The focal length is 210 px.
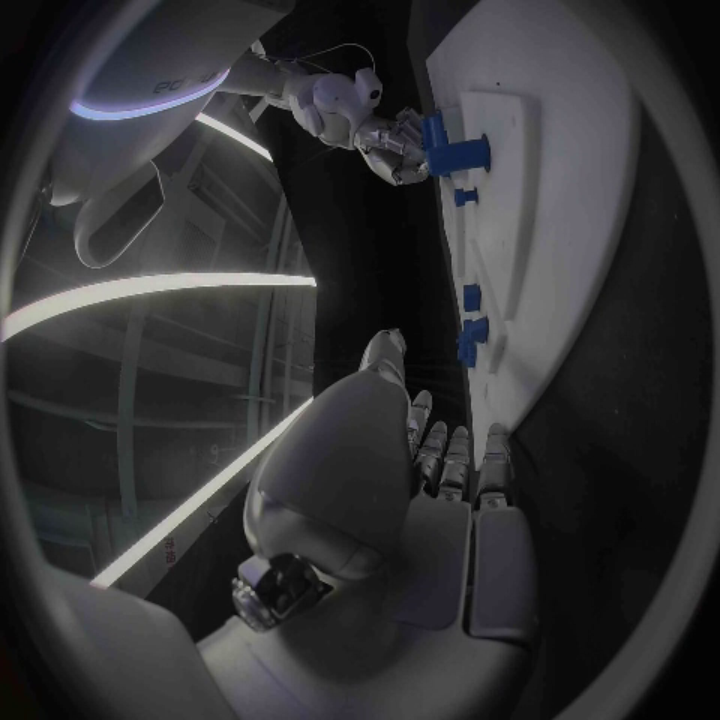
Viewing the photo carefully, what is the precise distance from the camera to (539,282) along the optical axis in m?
0.071

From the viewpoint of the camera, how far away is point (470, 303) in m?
0.171

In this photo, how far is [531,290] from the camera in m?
0.080

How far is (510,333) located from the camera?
0.115 metres

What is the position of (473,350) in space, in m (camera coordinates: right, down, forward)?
(0.135, -0.010, 0.229)

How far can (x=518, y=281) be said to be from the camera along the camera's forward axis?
9.0 centimetres

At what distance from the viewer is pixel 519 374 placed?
4.08 inches

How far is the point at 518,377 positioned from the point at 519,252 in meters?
0.062

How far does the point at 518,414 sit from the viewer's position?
0.107 metres

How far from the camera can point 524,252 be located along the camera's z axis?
3.05 inches

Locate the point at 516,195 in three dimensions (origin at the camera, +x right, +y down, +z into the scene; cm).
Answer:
(7.0, -6.0, 6.5)

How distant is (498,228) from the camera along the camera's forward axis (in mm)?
96

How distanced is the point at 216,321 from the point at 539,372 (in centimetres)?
250.3

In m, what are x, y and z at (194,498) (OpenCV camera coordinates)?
(-1.306, 0.858, 1.110)
